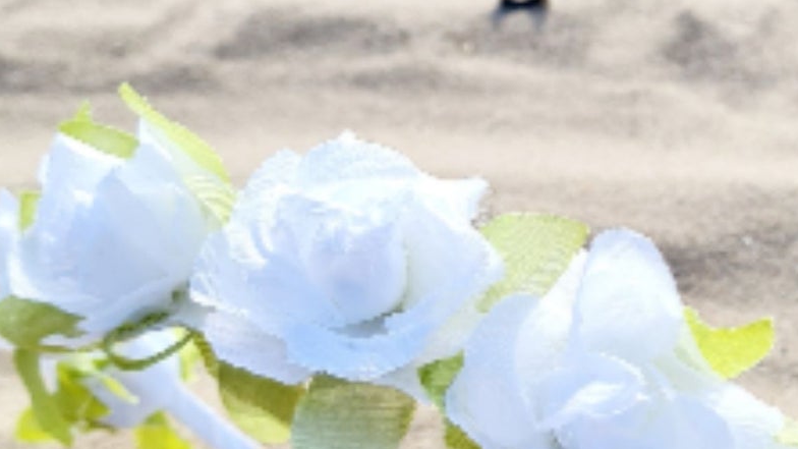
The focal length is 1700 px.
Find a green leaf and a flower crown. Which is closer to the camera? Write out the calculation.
Green leaf: pixel (193, 153), depth ~ 27.1 cm
Flower crown: pixel (497, 372), depth ~ 22.7 cm
Comparison: 22.7 < 27.1
Answer: flower crown
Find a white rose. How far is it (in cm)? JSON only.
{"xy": [606, 398], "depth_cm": 21.8}
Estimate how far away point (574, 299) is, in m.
0.227
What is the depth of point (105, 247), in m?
0.254
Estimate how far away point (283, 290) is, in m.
0.235
